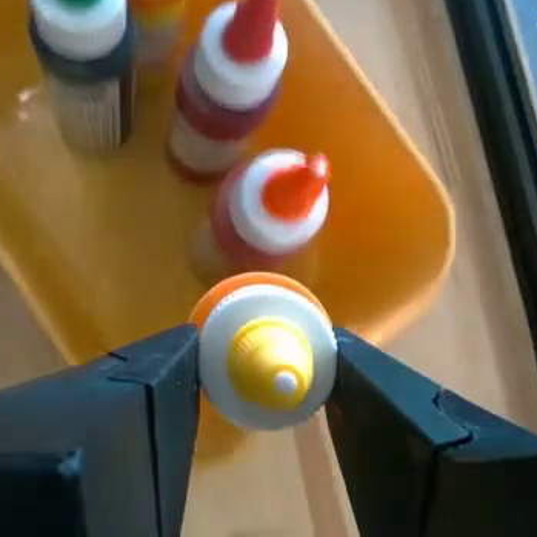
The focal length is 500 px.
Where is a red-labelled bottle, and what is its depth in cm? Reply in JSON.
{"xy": [268, 208], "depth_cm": 14.4}
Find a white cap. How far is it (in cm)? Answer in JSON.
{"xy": [80, 31], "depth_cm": 15.0}
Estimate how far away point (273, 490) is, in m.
0.234
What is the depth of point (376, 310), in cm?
18.1
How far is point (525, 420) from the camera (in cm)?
26.3
